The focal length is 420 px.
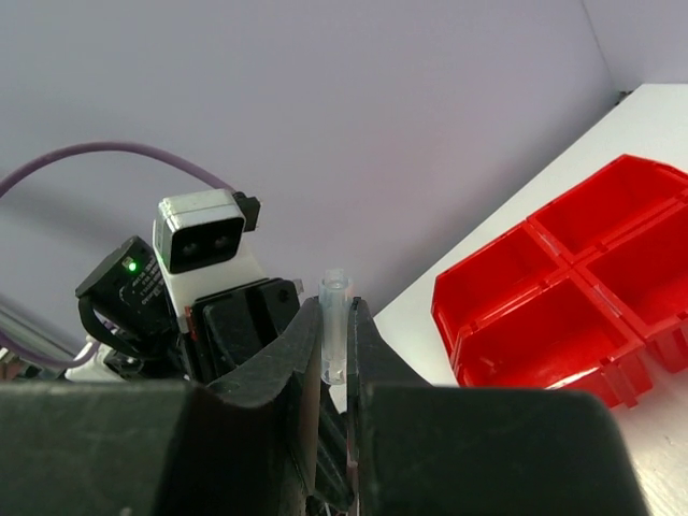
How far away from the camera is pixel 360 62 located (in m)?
0.64

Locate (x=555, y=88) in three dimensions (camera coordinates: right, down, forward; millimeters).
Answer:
(359, -296, 745)

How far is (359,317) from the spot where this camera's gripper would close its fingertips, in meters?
0.03

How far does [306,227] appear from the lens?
0.71 meters

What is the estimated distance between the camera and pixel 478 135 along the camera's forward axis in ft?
2.41

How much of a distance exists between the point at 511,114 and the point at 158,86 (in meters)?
0.57

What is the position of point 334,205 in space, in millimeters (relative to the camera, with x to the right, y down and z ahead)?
(-31, -82, 708)

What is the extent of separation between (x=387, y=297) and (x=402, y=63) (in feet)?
1.33

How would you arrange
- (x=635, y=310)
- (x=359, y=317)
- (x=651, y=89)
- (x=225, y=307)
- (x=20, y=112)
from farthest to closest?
(x=651, y=89)
(x=20, y=112)
(x=635, y=310)
(x=225, y=307)
(x=359, y=317)

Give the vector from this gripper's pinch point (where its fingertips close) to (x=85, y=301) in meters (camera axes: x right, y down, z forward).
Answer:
(-0.165, 0.011, 0.118)

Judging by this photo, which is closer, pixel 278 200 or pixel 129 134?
pixel 129 134

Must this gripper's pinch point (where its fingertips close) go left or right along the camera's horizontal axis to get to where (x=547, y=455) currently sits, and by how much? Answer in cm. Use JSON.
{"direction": "right", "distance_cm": 2.0}

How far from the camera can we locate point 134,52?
55.3cm

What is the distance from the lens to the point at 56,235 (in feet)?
1.98

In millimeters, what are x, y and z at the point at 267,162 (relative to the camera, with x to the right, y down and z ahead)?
(-134, -143, 653)

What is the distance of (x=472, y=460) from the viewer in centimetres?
3.0

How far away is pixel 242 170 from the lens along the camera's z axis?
64.6cm

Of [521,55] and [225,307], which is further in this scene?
[521,55]

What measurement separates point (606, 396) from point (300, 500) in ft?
1.31

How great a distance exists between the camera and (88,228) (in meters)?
0.61

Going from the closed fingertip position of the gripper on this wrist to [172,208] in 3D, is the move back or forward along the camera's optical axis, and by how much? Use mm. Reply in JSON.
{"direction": "forward", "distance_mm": 65}

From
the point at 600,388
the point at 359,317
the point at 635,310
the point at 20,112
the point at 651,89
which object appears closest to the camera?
the point at 359,317

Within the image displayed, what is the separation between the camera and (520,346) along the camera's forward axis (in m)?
0.49

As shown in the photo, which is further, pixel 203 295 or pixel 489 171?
pixel 489 171

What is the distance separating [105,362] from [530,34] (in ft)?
2.51

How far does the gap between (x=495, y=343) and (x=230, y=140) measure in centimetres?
46.3

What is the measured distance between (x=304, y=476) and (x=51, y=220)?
67.8cm
